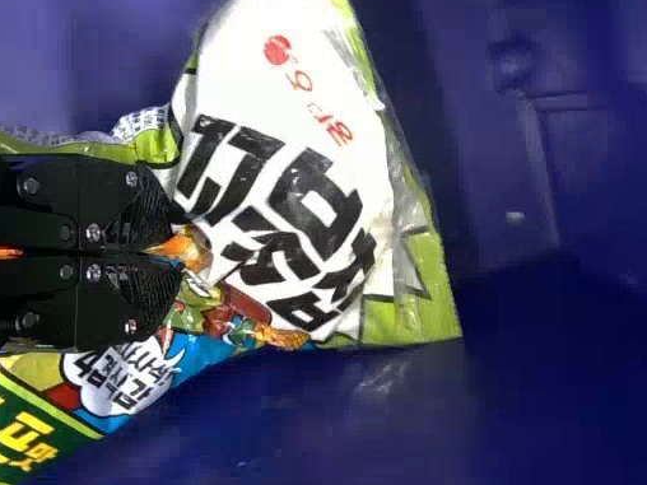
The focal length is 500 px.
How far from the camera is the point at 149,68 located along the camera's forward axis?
219 millimetres

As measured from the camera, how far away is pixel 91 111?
221mm

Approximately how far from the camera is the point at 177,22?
215mm

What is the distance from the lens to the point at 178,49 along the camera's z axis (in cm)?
21.8

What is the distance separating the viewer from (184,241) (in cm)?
15.5

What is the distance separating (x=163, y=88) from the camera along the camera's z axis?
0.22 m

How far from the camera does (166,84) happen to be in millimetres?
221

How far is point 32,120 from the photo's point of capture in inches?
8.66

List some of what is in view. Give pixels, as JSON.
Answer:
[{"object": "snack bag", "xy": [305, 191]}]
